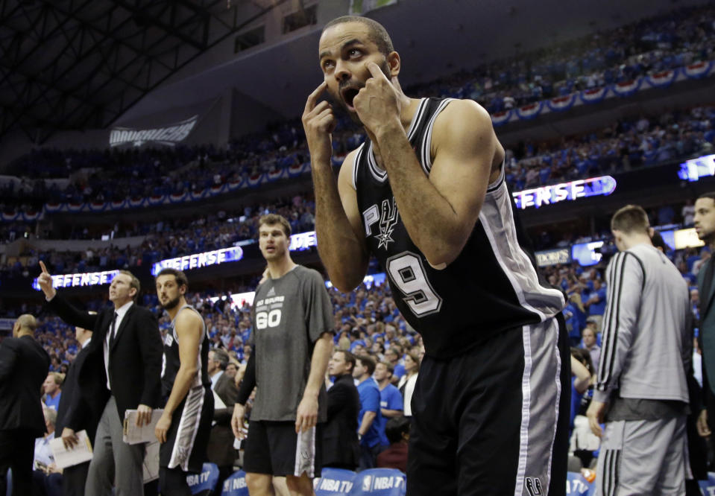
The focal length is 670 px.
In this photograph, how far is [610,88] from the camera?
75.9 feet

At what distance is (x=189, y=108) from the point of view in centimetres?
3753

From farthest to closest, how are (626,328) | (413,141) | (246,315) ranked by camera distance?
(246,315), (626,328), (413,141)

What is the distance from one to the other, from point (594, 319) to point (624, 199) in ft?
41.9

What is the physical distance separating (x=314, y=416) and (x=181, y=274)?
1.67 metres

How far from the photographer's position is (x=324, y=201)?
2.04 metres

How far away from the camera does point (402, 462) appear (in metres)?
5.91

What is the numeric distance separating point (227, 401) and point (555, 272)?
12262mm

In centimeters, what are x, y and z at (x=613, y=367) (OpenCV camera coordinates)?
(123, 58, 324)

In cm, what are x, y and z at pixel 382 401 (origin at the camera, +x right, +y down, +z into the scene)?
(26, 164, 723)

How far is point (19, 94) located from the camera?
113 feet

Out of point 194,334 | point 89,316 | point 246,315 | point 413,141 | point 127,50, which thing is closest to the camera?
point 413,141

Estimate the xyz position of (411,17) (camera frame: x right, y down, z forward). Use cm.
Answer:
(223, -957, 2797)

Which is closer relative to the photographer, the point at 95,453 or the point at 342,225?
the point at 342,225

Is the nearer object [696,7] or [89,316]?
[89,316]

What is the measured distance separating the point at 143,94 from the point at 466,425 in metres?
37.7

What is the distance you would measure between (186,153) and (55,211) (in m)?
7.35

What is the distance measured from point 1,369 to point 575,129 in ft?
78.9

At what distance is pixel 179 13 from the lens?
108ft

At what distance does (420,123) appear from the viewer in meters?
1.87

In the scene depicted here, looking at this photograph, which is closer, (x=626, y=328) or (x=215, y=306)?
(x=626, y=328)

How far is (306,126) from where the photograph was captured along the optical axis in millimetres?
2066

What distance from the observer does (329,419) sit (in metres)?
5.84
